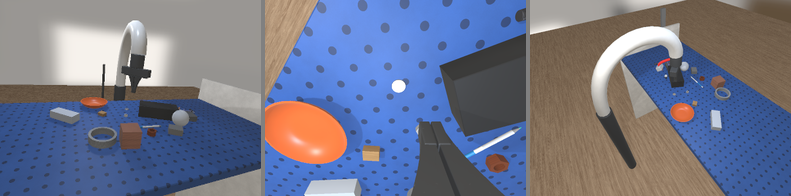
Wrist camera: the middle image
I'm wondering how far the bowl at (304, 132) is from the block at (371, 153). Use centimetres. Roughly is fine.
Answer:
About 12 centimetres.
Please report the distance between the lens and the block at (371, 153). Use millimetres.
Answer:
About 256 millimetres.
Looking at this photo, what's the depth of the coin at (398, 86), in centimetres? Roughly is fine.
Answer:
About 20 centimetres.
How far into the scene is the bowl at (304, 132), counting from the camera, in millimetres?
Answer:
About 247 millimetres.
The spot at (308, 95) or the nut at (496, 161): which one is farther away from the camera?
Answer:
The nut at (496, 161).
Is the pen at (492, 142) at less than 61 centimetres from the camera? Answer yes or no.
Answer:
Yes.
